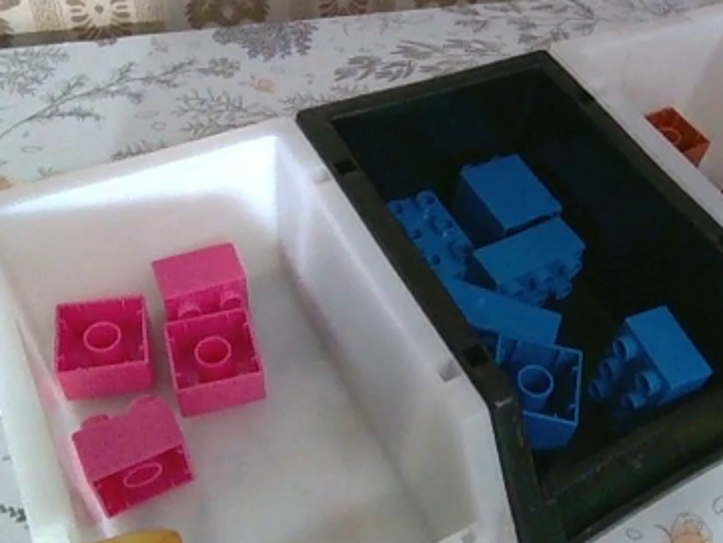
1. the camera and the magenta tray @ (19,227) less than 0.19 m apart?
no
2. Compute the depth of pixel (1,393) in camera coordinates. Reply in plain English.
About 0.223 m.
3. I need the actual distance from the magenta tray @ (19,227) to pixel (161,525), not the on-screen one. Reply in plain English.
0.112 m or so.
